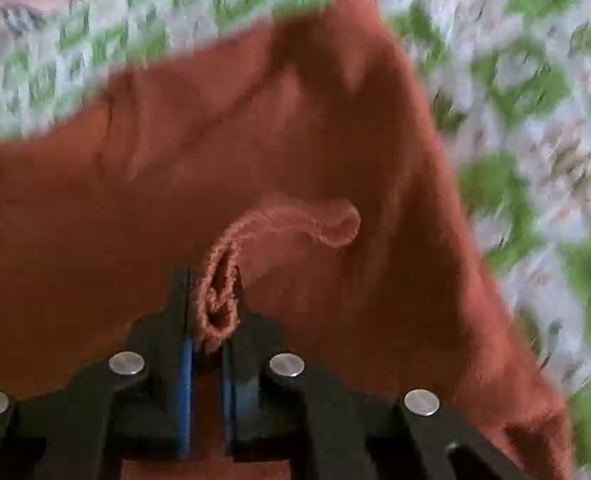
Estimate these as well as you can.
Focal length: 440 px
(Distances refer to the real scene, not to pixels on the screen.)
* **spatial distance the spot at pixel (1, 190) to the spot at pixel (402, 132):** 29.4 cm.
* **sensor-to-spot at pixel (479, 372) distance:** 11.8 cm.
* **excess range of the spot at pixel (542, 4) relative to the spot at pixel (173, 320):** 7.0 cm.
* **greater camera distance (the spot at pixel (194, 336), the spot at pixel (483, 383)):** The spot at pixel (483, 383).
